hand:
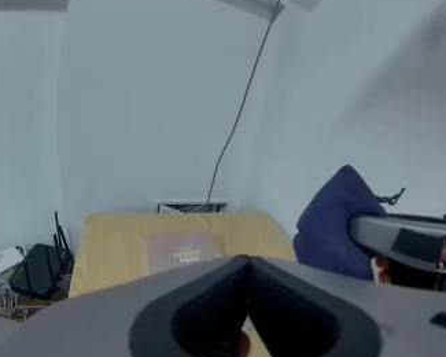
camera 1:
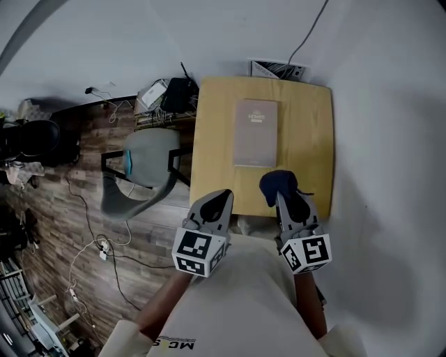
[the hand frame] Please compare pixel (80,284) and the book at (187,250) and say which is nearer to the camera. pixel (80,284)
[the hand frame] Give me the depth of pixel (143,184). approximately 750 millimeters
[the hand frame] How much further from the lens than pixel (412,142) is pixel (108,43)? approximately 172 millimeters
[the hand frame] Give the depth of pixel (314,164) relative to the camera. approximately 594 millimeters
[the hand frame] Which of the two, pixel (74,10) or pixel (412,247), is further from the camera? pixel (74,10)
